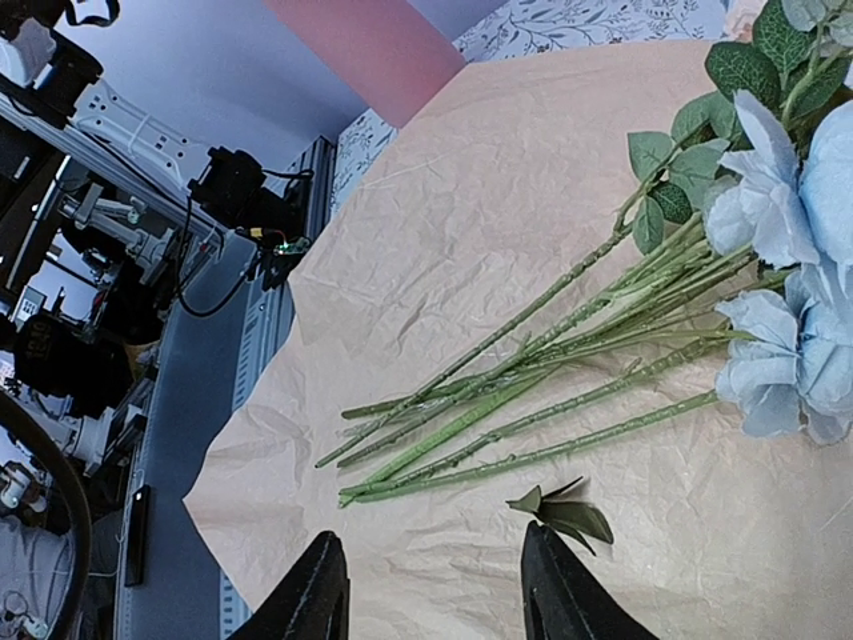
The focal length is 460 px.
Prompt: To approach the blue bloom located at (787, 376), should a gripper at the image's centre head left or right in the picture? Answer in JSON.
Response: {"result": "right"}

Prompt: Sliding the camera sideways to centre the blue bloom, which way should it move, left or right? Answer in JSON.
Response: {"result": "right"}

